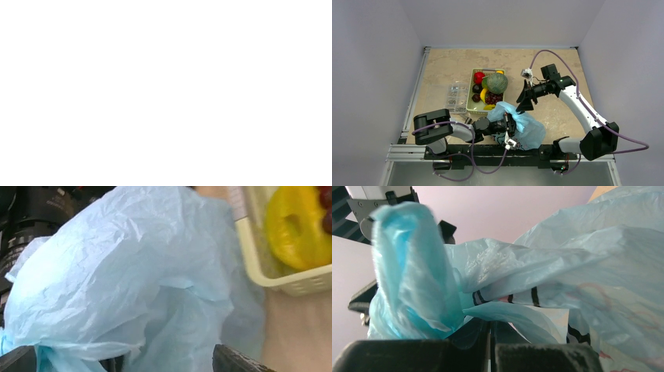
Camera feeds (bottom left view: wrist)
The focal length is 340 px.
Prompt: Is the bag near (x=125, y=291) within a radius of 1.7 cm around the gripper fingertips?
Response: No.

